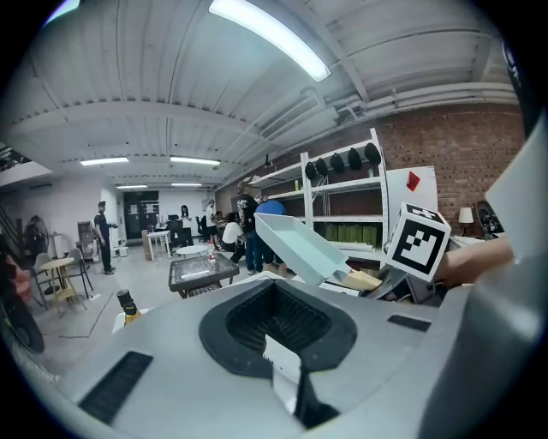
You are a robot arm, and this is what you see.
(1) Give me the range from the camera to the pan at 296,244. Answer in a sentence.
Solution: The pan at 296,244 lies at roughly 0.32 m from the camera.
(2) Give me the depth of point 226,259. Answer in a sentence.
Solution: In this image, the depth of point 226,259 is roughly 1.35 m.
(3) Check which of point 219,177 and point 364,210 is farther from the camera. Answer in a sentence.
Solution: For point 219,177 versus point 364,210, the deeper object is point 219,177.
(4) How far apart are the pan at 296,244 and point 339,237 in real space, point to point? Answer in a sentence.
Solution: From the pan at 296,244 to point 339,237 it is 1.67 m.
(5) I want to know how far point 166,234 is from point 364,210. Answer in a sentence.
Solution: The distance of point 166,234 from point 364,210 is about 4.63 m.
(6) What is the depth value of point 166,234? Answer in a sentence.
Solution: The z-distance from the camera to point 166,234 is 3.06 m.
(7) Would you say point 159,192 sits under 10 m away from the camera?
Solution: Yes
